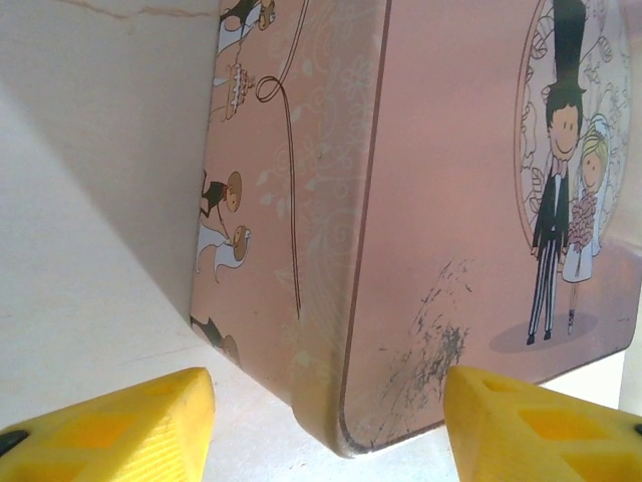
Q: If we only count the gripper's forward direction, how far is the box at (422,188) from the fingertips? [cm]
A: 2.1 cm
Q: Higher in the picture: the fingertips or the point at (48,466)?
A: the fingertips
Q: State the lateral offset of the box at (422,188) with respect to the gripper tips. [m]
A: right: 0.022 m
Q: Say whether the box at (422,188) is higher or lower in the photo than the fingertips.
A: higher
